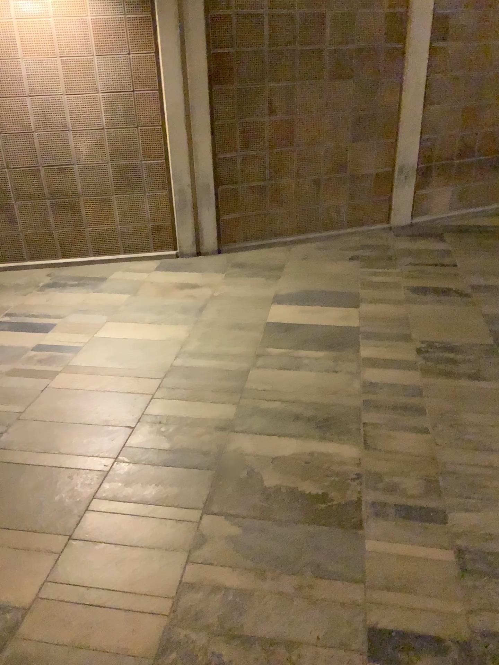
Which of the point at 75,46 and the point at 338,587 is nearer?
the point at 338,587

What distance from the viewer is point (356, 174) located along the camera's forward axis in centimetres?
494

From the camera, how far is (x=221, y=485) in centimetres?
223

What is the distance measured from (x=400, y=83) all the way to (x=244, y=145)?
1464 mm

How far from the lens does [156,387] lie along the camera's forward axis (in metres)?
2.92

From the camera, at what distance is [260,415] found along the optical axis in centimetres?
266

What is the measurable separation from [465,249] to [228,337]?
2453 millimetres

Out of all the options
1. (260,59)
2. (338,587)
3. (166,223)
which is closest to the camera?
(338,587)

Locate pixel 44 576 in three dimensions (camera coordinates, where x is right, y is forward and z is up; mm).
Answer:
(-688, 1856, -848)

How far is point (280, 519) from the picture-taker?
2.05 m

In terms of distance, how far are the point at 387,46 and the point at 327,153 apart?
3.17ft

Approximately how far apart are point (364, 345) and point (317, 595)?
5.67ft

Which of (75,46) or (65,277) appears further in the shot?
(65,277)

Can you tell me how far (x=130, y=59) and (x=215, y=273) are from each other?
169 centimetres

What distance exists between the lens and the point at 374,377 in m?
2.94

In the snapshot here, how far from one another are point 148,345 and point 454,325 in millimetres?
1905

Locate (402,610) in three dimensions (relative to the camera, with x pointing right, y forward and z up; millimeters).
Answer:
(479, 1709, -886)

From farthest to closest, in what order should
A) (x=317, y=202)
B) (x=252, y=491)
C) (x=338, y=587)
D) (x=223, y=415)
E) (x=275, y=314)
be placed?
1. (x=317, y=202)
2. (x=275, y=314)
3. (x=223, y=415)
4. (x=252, y=491)
5. (x=338, y=587)

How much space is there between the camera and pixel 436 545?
192 cm

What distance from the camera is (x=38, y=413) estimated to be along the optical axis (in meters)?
2.72

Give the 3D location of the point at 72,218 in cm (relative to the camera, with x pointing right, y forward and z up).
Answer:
(-144, 451, 88)

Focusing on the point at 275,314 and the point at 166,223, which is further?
the point at 166,223

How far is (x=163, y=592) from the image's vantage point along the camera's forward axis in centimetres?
179
